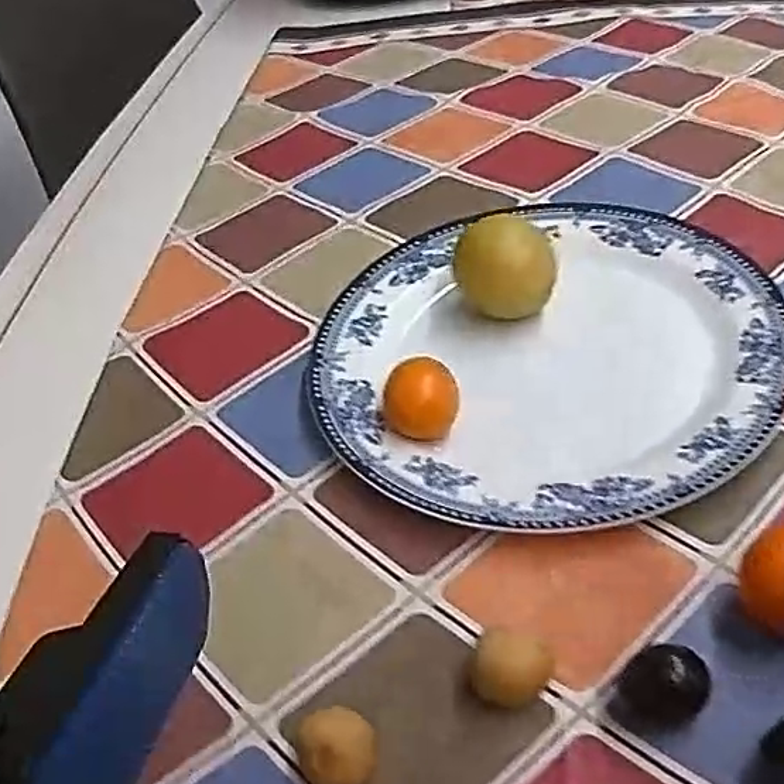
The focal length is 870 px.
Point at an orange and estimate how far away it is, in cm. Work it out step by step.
Location: (423, 396)
Edges: (412, 440), (429, 356)
Apparent size = √((429 - 412)² + (440 - 356)²) = 86 px
Actual size ≈ 3.5 cm
Depth = focal length · actual size / apparent size = 870 · 3.5 / 86 = 35.4 cm
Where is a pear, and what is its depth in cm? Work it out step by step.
Location: (503, 269)
Edges: (505, 211), (505, 322)
Apparent size = 322 - 211 = 111 px
Actual size ≈ 5.2 cm
Depth = focal length · actual size / apparent size = 870 · 5.2 / 111 = 40.8 cm
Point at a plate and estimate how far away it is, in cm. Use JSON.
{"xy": [656, 407], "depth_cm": 35.8}
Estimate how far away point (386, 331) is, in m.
0.407
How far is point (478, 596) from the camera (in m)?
0.294
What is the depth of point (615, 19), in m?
0.749
